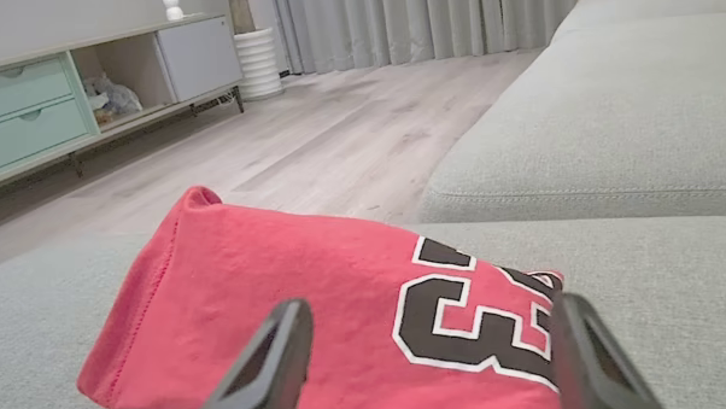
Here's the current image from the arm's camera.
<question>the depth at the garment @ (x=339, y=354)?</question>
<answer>Around 10in.</answer>
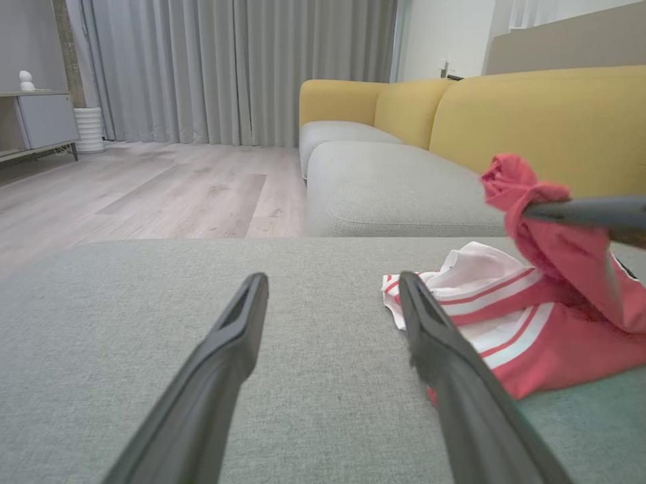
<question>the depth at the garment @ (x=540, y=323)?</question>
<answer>Around 10in.</answer>
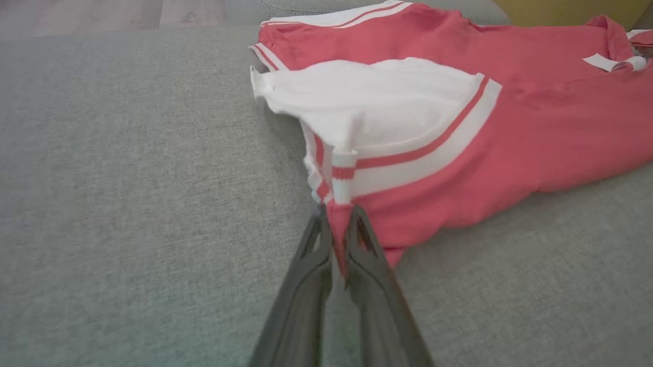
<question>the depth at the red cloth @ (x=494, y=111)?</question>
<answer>Around 6in.</answer>
